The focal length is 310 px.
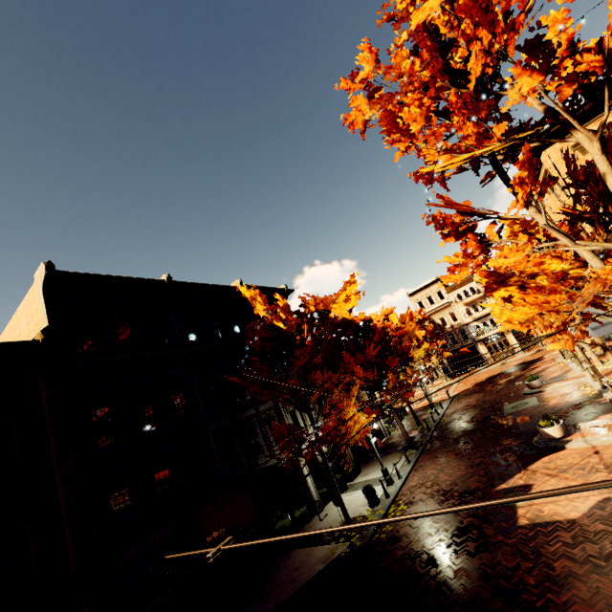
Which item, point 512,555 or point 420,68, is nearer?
point 512,555

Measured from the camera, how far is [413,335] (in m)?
30.4

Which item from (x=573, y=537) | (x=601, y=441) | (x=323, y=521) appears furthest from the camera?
(x=323, y=521)

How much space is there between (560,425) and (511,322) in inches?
259

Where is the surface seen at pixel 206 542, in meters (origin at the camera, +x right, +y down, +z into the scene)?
(-3.89, 9.22, 11.92)

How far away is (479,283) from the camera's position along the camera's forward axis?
43875mm

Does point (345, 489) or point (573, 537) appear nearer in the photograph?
point (573, 537)

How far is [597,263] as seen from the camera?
9.29m

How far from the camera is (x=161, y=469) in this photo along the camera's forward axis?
12.1 m

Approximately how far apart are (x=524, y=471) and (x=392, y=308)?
12052 mm

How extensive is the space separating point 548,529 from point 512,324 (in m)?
5.91

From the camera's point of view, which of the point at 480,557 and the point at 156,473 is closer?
the point at 480,557

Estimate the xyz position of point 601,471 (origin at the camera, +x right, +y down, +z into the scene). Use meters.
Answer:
(9.70, 5.44, 10.03)

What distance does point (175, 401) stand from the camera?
14.0 metres

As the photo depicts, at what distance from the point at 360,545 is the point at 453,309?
1603 inches

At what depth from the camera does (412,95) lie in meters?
8.24

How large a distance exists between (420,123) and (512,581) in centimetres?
1225

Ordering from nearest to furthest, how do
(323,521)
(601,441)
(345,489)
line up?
(601,441)
(323,521)
(345,489)

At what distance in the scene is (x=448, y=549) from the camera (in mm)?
9641

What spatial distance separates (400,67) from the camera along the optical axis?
36.3ft

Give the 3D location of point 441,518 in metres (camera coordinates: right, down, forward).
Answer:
(5.06, 7.95, 11.44)

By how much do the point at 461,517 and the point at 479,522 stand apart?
0.81 m

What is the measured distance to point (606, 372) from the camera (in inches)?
734
